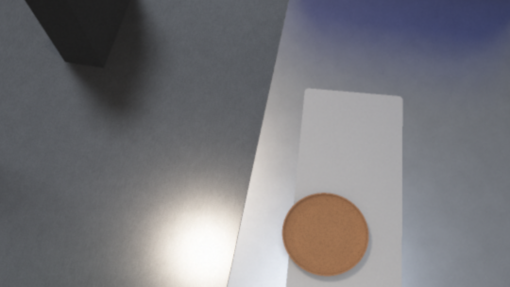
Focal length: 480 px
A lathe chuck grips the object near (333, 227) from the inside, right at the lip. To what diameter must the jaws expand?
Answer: 0.182 metres.
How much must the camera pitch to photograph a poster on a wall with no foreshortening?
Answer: 62 deg.
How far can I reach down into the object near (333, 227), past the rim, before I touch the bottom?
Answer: 0.012 metres.
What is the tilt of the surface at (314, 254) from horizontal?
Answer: 0 deg.
